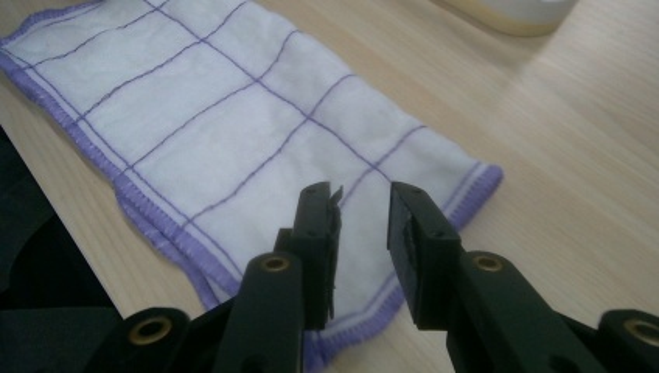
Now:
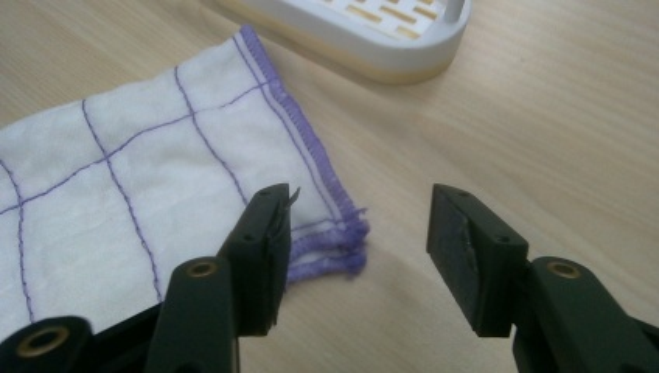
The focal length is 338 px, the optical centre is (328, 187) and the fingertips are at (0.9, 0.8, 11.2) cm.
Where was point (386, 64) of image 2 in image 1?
[509, 12]
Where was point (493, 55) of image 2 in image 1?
[594, 26]
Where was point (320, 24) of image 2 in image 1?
out of view
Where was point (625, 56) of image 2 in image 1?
out of view
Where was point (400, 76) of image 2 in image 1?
[520, 27]
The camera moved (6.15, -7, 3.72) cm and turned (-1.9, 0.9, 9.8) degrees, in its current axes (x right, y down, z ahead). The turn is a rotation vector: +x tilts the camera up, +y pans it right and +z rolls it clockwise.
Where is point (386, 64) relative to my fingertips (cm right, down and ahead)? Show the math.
Match in image 1: (509, 12)
Lens distortion: small
Corrected for the turn = (509, 12) rotated by (1.9, -0.9, -9.8) degrees = (472, -29)
Parallax in y = -29 - 64 = -93 px
Pixels from centre = -29 - 187 = -216 px
Depth = (focal length × move down - pixels from centre × move ahead) / parallax = (338 × (-7) - (-216) × 3.72) / (-93) = (-2366 - (-803.52)) / (-93) = -1562.48 / (-93) = 16.8 cm
Right of the camera = (x - centre x) × depth / focal length = (386 - 328) × 16.8 / 338 = 2.9 cm
Down from the camera = (y - centre y) × depth / focal length = (64 - 187) × 16.8 / 338 = -6.1 cm
Offset = (right, down, depth) - fingertips = (2.9, -6.1, 16.8) - (0.9, 0.8, 11.2) = (2.0, -6.9, 5.6) cm
Between the fingers? no
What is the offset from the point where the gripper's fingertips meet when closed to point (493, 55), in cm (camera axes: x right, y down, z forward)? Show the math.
Match in image 1: (594, 26)
Lens distortion: small
Corrected for the turn = (594, 26) rotated by (1.9, -0.9, -9.8) degrees = (558, -29)
Parallax in y = -29 - 55 = -84 px
Pixels from centre = -29 - 187 = -216 px
Depth = (focal length × move down - pixels from centre × move ahead) / parallax = (338 × (-7) - (-216) × 3.72) / (-84) = (-2366 - (-803.52)) / (-84) = -1562.48 / (-84) = 18.6 cm
Right of the camera = (x - centre x) × depth / focal length = (493 - 328) × 18.6 / 338 = 9.1 cm
Down from the camera = (y - centre y) × depth / focal length = (55 - 187) × 18.6 / 338 = -7.3 cm
Offset = (right, down, depth) - fingertips = (9.1, -7.3, 18.6) - (0.9, 0.8, 11.2) = (8.2, -8.1, 7.4) cm
Between the fingers? no
